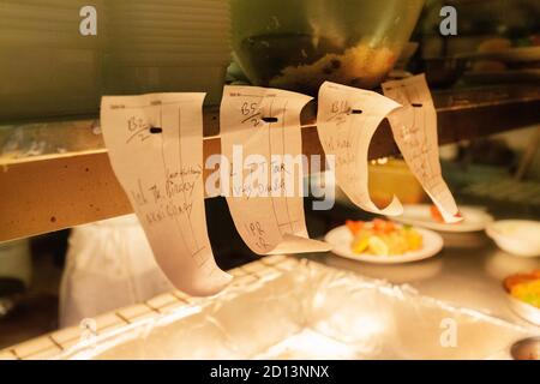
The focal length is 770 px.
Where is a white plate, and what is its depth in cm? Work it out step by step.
Location: (347, 238)
Opposite edges: (324, 239), (439, 250)
Size in the image = √((439 - 324)² + (250 - 239)²) = 116 px
Actual size ≈ 21.1 cm
Depth = focal length × actual size / size in the image = 770 × 21.1 / 116 = 140.1 cm
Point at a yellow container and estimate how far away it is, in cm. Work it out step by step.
Location: (394, 183)
Opposite edges: (370, 173), (425, 197)
Size in the image = √((425 - 370)² + (197 - 173)²) = 60 px
Actual size ≈ 14.0 cm
Depth = focal length × actual size / size in the image = 770 × 14.0 / 60 = 179.7 cm
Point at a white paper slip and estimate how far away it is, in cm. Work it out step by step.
Location: (166, 180)
Opposite edges: (139, 96), (199, 293)
Size in the image = √((199 - 139)² + (293 - 96)²) = 206 px
Actual size ≈ 18.1 cm
Depth = focal length × actual size / size in the image = 770 × 18.1 / 206 = 67.7 cm
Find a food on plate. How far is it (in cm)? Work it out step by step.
Location: (383, 238)
Opposite edges: (351, 233), (421, 241)
Size in the image = √((421 - 351)² + (241 - 233)²) = 70 px
Actual size ≈ 12.6 cm
Depth = focal length × actual size / size in the image = 770 × 12.6 / 70 = 138.6 cm
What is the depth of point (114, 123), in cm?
66.0
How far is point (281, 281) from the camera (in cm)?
132.3
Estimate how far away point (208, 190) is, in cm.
71.1
